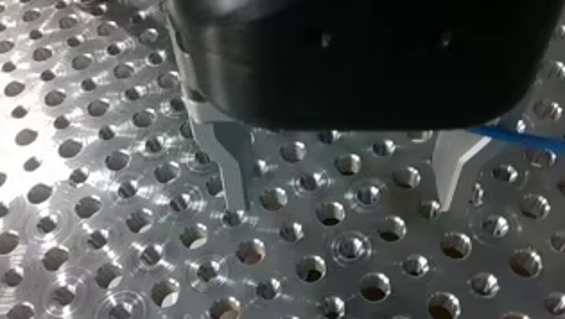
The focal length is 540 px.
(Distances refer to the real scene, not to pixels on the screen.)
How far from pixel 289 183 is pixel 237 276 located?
0.037 metres

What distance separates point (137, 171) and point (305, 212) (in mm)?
64

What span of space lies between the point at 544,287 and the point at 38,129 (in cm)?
18.6

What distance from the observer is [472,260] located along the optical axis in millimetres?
161

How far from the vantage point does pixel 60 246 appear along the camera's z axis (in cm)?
18.3

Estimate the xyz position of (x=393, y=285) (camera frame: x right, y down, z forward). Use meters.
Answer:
(0.033, 0.038, 0.160)

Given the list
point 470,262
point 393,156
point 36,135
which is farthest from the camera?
point 36,135

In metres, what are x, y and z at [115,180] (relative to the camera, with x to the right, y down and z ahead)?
(-0.059, 0.007, 0.196)

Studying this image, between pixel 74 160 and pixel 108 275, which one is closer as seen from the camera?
pixel 108 275

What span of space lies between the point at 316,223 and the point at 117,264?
65 mm

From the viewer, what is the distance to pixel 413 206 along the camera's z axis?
0.174 m

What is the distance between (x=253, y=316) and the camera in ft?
0.527

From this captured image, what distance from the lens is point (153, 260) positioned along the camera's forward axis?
0.177 meters

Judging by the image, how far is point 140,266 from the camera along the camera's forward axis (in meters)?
0.175

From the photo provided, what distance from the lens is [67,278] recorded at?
0.176m

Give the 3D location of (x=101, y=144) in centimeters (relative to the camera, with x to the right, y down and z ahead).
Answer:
(-6.7, -0.6, 20.6)

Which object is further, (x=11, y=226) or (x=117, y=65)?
(x=117, y=65)

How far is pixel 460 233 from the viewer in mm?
166

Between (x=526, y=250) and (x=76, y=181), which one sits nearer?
(x=526, y=250)

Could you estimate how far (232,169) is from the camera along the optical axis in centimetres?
15.1

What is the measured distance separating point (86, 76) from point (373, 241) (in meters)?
0.137

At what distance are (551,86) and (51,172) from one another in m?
0.183

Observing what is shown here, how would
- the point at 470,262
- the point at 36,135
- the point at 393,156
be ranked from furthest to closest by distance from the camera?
the point at 36,135 > the point at 393,156 > the point at 470,262
